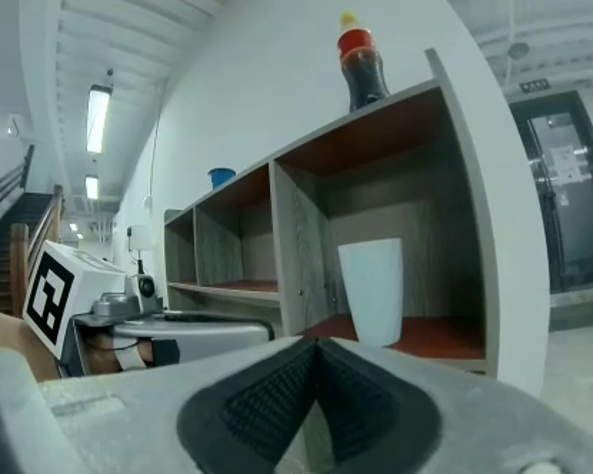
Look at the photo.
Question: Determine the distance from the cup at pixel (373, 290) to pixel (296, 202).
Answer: Approximately 19.1 centimetres.

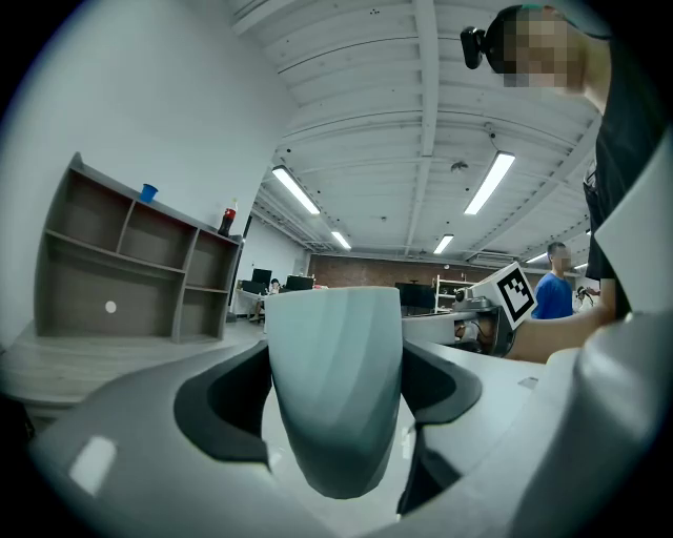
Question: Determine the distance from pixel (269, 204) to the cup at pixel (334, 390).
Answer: Approximately 379.0 centimetres.

